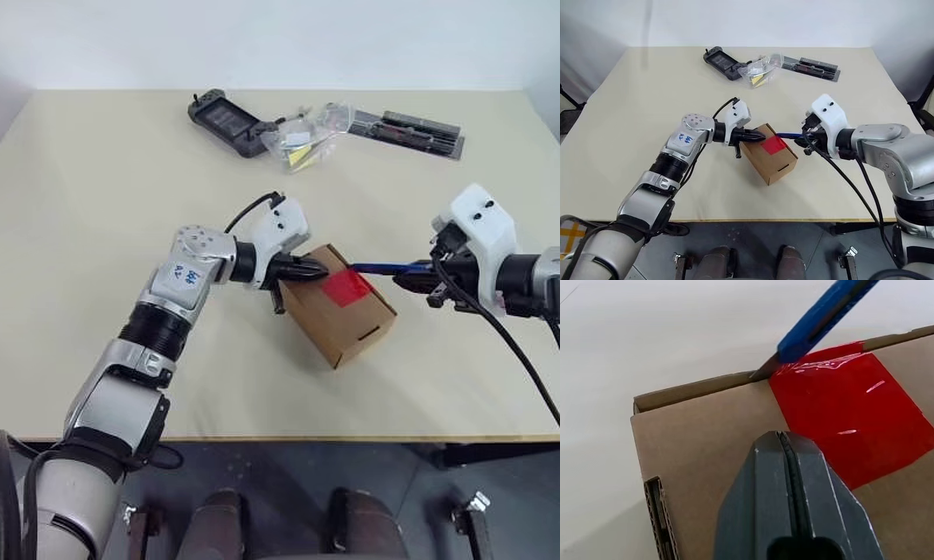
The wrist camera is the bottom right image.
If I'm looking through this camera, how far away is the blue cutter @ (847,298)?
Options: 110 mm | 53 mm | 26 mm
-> 110 mm
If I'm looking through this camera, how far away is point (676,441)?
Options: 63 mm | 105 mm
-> 105 mm
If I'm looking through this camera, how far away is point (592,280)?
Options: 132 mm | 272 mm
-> 272 mm
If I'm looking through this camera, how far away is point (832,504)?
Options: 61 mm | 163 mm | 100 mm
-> 61 mm
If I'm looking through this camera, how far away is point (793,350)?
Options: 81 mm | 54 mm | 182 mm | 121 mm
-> 121 mm
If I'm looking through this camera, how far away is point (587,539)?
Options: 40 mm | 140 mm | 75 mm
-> 140 mm
